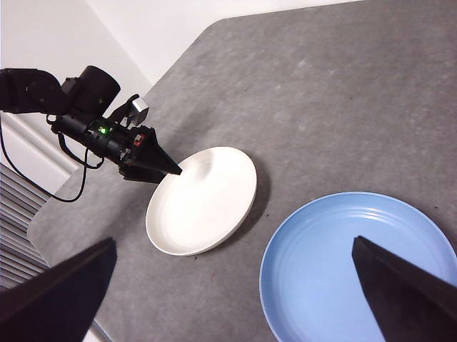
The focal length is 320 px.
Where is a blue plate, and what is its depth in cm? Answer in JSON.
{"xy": [313, 299], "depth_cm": 35.2}
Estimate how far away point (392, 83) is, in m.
0.495
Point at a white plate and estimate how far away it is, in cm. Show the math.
Pixel: (197, 208)
Edges: (156, 247), (247, 156)
Size in pixels = sqrt((247 - 156)**2 + (247 - 156)**2) = 129 px
True size ~ 19.3 cm
Depth = focal length * true size / size in pixels = 320 * 19.3 / 129 = 47.9 cm
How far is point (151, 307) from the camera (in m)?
0.449
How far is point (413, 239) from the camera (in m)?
0.342
